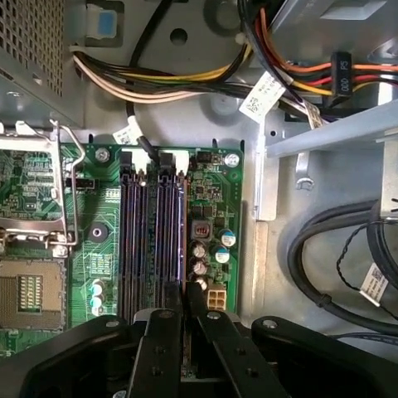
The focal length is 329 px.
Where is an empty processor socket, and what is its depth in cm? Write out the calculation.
Position in the image: (28, 290)
Edge pixels: (29, 259), (29, 328)
Span in pixels = 328 − 259 = 69 px
Real span ≈ 4.0 cm
Distance = focal length × real span ÷ span in pixels = 329 × 4.0 ÷ 69 = 19.1 cm
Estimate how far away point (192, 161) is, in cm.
18.1
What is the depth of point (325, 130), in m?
0.116
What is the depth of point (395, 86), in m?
0.179
